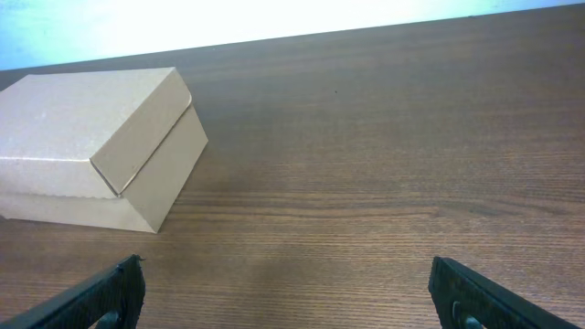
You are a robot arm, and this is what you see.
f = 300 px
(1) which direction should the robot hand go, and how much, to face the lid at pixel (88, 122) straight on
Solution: left by 6.6 inches; up by 0.0 inches
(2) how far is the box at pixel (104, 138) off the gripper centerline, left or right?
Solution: left by 5.6 inches
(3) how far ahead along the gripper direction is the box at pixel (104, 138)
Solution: approx. 5.4 inches
